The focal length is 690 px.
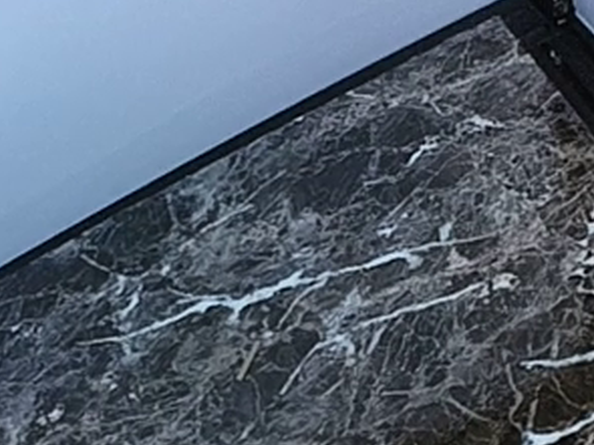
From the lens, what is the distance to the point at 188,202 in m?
0.568

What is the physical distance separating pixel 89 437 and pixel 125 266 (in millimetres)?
148

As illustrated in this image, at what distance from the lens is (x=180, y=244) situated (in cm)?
54.7

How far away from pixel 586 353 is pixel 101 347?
35.7 centimetres

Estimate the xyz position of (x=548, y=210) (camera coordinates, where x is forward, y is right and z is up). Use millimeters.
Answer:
(433, 165, 9)

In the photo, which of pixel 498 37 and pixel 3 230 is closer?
pixel 498 37

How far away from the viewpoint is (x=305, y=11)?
1.760 ft

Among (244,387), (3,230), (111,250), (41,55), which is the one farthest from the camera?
(3,230)

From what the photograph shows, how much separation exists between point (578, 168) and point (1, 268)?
0.539 meters

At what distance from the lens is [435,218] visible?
0.464m

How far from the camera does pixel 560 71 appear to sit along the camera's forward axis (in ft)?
1.621

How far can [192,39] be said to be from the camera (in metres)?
0.529

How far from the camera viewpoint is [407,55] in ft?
1.887

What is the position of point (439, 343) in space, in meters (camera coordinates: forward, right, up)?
(0.416, 0.089, -0.073)

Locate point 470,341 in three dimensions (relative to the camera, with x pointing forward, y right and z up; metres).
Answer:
(0.409, 0.107, -0.070)

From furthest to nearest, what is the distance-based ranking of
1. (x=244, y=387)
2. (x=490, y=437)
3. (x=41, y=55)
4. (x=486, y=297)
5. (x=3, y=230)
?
(x=3, y=230) > (x=41, y=55) > (x=244, y=387) > (x=486, y=297) > (x=490, y=437)

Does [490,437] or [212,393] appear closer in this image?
[490,437]

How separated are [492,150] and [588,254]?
107 millimetres

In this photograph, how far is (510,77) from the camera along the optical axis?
1.648 feet

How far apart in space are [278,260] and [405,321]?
0.111m

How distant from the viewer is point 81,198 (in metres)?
0.616

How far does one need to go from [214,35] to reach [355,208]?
0.578 feet

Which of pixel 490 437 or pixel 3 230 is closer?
pixel 490 437
